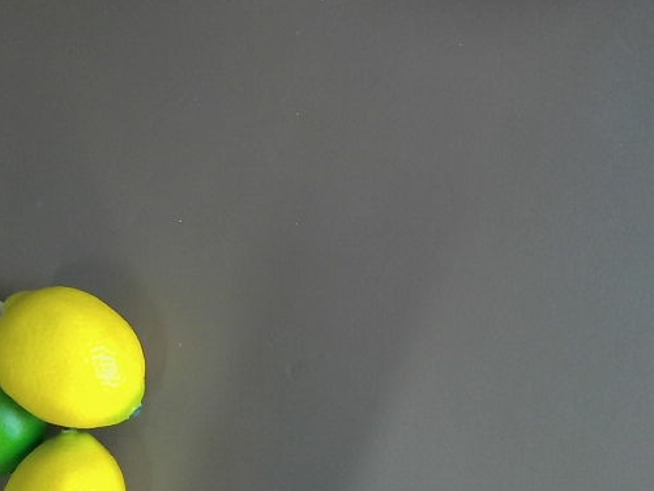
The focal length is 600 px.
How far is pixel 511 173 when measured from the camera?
0.33 metres

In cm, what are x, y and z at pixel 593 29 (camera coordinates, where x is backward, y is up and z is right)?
(-32.4, 12.0, 14.7)

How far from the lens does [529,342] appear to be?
0.33 meters

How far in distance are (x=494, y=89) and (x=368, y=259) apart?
0.12m

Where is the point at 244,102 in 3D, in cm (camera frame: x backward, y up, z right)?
(-36.0, 8.5, -4.9)

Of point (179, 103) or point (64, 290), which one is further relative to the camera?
point (179, 103)

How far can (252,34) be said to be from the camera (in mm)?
360

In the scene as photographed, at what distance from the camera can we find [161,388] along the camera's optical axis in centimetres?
36.6

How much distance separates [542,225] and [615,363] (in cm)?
8.4

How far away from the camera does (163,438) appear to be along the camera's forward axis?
36.5cm

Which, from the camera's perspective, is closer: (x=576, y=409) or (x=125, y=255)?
(x=576, y=409)

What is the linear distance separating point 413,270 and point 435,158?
0.07m

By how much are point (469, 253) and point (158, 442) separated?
8.38 inches

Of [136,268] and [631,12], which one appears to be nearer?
[631,12]

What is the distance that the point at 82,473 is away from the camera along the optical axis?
0.32 m

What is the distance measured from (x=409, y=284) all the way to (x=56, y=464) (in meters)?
0.21

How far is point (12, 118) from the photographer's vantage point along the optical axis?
0.39m

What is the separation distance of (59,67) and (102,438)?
8.99 inches

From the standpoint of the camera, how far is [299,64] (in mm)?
354

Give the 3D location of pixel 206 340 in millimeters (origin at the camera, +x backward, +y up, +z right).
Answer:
(-361, -56, -70)

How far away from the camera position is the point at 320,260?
350 millimetres
